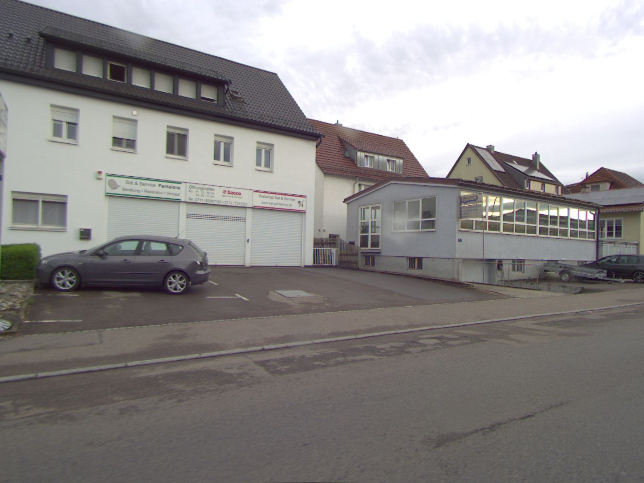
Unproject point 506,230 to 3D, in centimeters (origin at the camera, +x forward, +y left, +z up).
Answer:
(2155, -992, 54)

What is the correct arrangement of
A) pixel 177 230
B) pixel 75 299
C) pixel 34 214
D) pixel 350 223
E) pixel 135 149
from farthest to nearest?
1. pixel 350 223
2. pixel 177 230
3. pixel 135 149
4. pixel 34 214
5. pixel 75 299

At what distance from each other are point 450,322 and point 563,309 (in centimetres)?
446

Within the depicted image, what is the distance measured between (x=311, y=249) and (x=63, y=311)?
1421 cm

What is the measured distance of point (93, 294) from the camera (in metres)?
9.41

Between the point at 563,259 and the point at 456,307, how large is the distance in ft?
60.3

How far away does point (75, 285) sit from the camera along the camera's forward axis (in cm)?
1000

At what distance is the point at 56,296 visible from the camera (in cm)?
882

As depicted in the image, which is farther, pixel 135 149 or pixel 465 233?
pixel 465 233

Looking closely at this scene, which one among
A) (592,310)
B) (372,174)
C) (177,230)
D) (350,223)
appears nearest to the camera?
(592,310)

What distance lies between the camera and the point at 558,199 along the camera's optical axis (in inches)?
958

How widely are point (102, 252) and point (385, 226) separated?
16.4m

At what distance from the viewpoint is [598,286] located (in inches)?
674

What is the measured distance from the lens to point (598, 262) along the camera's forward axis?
2239cm

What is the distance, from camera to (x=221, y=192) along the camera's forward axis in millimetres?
18450

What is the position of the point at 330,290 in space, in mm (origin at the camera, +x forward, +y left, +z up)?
(11733, -252, -1401)

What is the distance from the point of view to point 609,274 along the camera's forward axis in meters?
20.2

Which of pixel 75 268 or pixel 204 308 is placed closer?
pixel 204 308

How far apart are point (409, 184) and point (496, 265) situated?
617 cm

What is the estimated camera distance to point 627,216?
29.7 metres

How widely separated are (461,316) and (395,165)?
26.5m

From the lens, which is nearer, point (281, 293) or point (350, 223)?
point (281, 293)

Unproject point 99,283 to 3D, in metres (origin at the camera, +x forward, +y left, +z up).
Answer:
(10.40, 5.92, -1.06)
